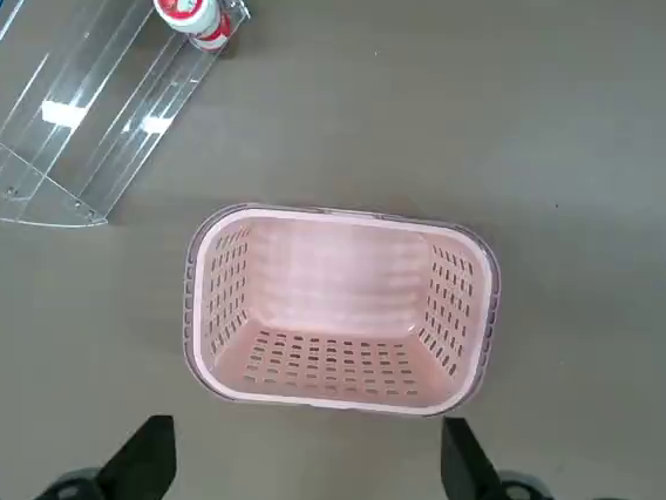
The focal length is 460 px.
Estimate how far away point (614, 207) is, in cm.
59.6
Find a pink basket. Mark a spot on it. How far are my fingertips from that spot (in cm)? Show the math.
Where the fingertips would meet: pixel (310, 424), depth ≈ 15.6 cm
Pink basket: pixel (339, 311), depth ≈ 61.3 cm
Forward = object depth - fingertip depth = 61.3 - 15.6 = 45.7 cm
Right of the fingertips ≈ 1.4 cm
Down from the fingertips ≈ -0.4 cm
Distance = sqrt(forward^2 + right^2 + down^2) = sqrt(45.7^2 + 1.4^2 + (-0.4)^2) = 45.7 cm
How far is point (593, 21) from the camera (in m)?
0.547
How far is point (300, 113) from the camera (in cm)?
56.5
